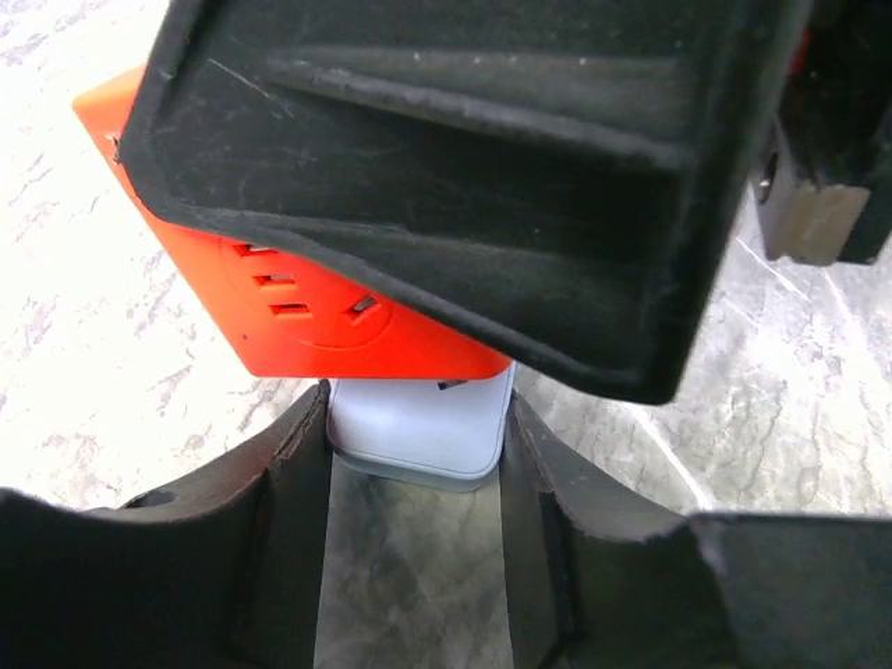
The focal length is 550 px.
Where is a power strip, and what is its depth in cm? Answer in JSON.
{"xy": [420, 434], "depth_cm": 12.5}
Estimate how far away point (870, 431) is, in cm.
16.4
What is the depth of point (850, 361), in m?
0.174
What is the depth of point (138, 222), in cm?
18.6
